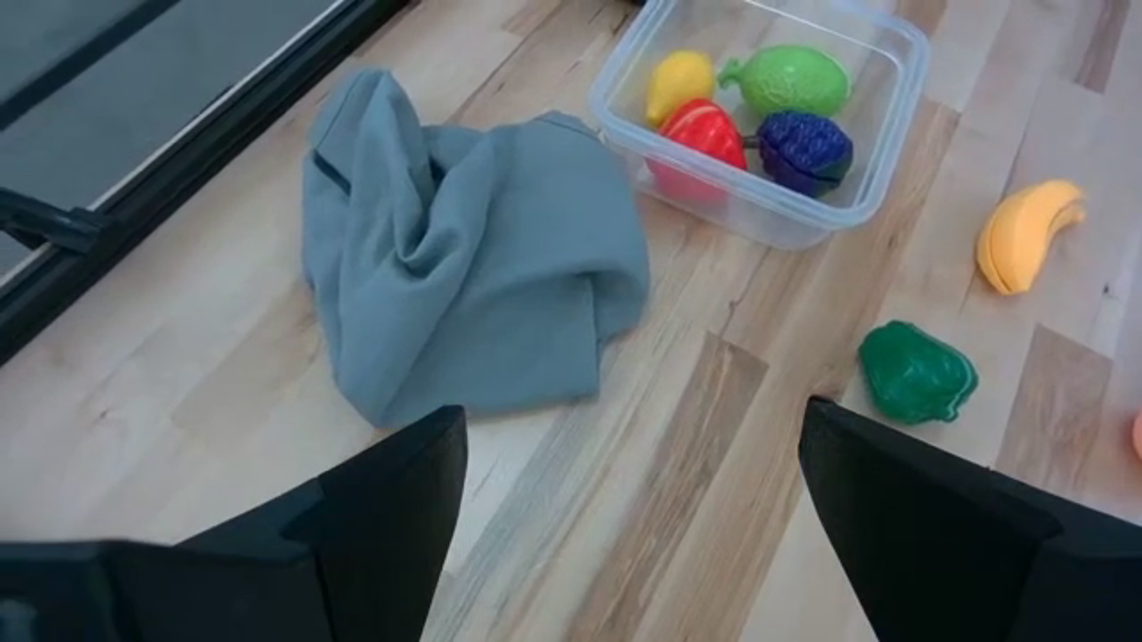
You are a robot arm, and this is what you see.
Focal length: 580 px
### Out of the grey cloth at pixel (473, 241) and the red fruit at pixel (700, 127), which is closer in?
the grey cloth

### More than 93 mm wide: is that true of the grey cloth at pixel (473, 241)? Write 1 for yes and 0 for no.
1

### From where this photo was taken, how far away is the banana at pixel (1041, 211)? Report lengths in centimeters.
approximately 35.1 cm

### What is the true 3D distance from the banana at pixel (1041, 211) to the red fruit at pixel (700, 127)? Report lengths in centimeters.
approximately 21.8 cm

